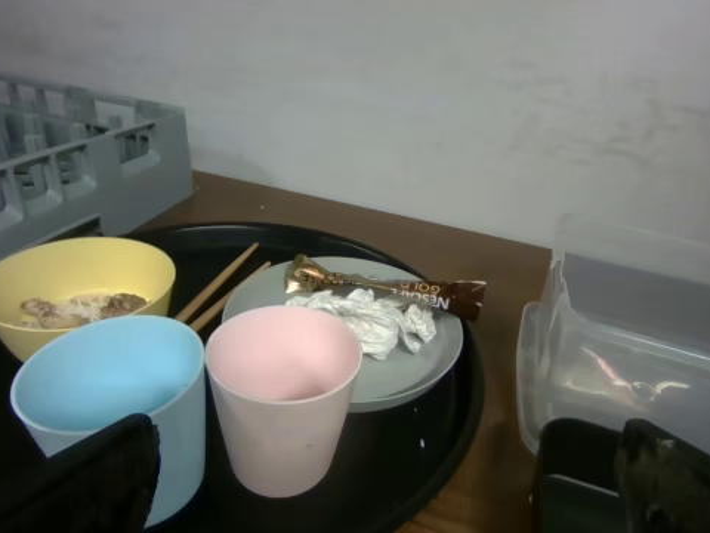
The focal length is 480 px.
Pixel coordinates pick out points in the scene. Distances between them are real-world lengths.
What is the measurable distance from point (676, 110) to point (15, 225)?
628mm

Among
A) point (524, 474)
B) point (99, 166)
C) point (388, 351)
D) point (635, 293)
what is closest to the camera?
point (524, 474)

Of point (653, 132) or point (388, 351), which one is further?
point (653, 132)

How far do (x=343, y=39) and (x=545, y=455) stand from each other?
48.5cm

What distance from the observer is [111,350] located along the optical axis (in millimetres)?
248

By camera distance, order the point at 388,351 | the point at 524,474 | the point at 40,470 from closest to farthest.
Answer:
the point at 40,470 < the point at 524,474 < the point at 388,351

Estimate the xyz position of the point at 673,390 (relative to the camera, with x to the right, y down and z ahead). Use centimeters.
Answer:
(18.0, 7.0, 25.8)

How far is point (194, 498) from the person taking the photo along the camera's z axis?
0.26 meters

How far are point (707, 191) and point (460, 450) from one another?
1.474 ft

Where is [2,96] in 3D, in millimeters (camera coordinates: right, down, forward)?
(-448, -216, 636)

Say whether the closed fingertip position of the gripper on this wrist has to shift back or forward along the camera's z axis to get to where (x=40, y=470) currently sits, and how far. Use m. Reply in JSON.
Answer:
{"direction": "back", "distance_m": 0.023}

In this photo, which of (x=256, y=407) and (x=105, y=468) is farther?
(x=256, y=407)

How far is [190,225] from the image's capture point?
49.0cm

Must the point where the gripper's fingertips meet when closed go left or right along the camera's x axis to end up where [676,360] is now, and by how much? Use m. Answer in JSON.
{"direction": "right", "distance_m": 0.168}

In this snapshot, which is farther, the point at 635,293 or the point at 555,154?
the point at 555,154

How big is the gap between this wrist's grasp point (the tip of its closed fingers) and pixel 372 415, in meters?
0.24

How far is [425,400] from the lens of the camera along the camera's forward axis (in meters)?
0.34

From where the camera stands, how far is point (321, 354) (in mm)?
271

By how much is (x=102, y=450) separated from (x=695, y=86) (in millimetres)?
596

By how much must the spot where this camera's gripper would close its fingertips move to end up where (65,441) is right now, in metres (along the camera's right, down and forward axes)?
(-0.116, 0.032, 0.095)

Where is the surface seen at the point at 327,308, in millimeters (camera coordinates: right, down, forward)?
(-21, 34, 395)

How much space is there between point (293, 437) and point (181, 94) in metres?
0.56

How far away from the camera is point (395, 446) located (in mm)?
302

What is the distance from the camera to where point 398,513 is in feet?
0.79

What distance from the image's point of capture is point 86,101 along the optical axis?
602 millimetres

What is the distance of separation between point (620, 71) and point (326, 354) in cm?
44.8

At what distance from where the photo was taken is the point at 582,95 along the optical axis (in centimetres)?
51.0
